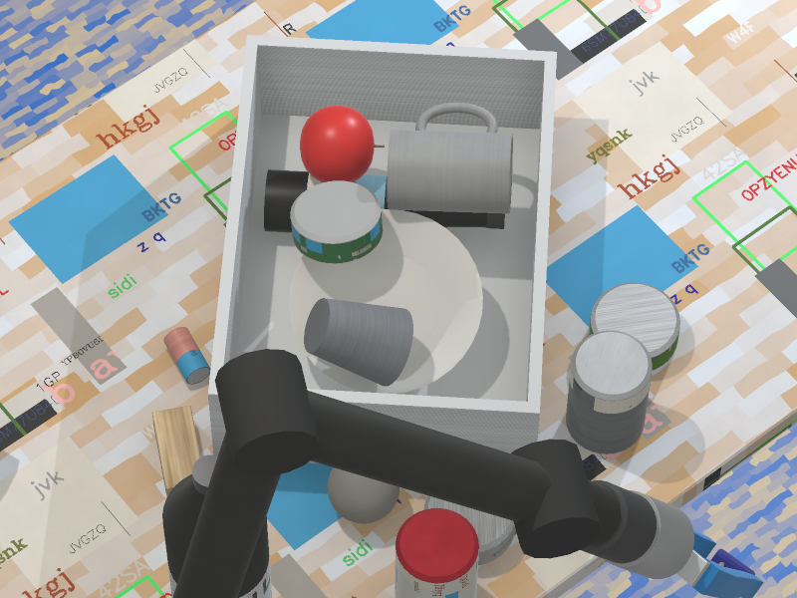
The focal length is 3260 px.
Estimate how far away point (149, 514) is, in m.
3.012
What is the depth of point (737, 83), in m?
3.267
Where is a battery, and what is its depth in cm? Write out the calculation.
Position in the image: (187, 355)
Opposite edges: (173, 330), (201, 380)
Apparent size = √((201 - 173)² + (380 - 330)²) = 57 px
True size ≈ 5.4 cm
Distance from the camera = focal length × true size / apparent size = 3260 × 5.4 / 57 = 308.8 cm
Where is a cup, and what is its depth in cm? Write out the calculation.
Position in the image: (361, 338)
Opposite edges: (307, 318), (409, 352)
Apparent size = √((409 - 307)² + (352 - 318)²) = 108 px
True size ≈ 10.0 cm
Distance from the camera = focal length × true size / apparent size = 3260 × 10.0 / 108 = 301.9 cm
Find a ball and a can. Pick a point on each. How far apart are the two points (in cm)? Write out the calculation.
Ball: at (361, 496), depth ≈ 295.7 cm
Can: at (436, 556), depth ≈ 286.8 cm
Difference across the image ≈ 8.3 cm
Depth difference = 295.7 - 286.8 = 8.9 cm
Distance = √(difference across the image² + depth difference²) = √(8.3² + 8.9²) = 12.2 cm
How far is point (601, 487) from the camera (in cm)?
255.4
